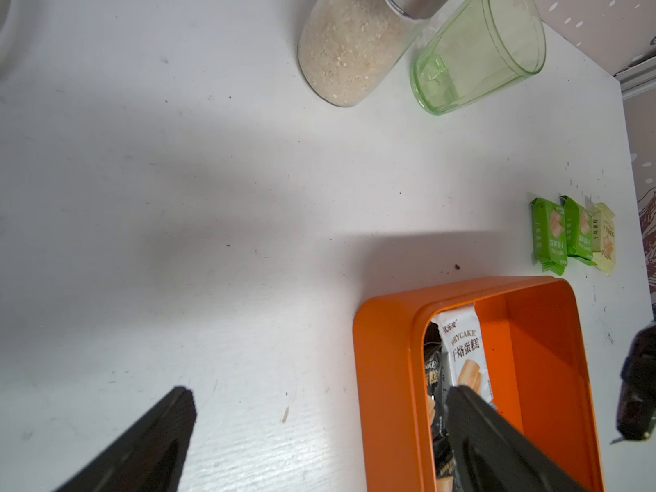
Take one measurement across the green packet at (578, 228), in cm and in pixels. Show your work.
True size: about 7.3 cm
Edges: (575, 201), (582, 261)
Size in pixels = sqrt((582 - 575)^2 + (261 - 201)^2) = 60 px
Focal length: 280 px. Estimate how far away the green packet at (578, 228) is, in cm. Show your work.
Distance = focal length * true size / size in pixels = 280 * 7.3 / 60 = 34.1 cm
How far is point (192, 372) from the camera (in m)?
0.146
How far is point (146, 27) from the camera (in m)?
0.154
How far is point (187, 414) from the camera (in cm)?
9.1
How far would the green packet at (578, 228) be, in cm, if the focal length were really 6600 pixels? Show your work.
Distance = focal length * true size / size in pixels = 6600 * 7.3 / 60 = 803.0 cm
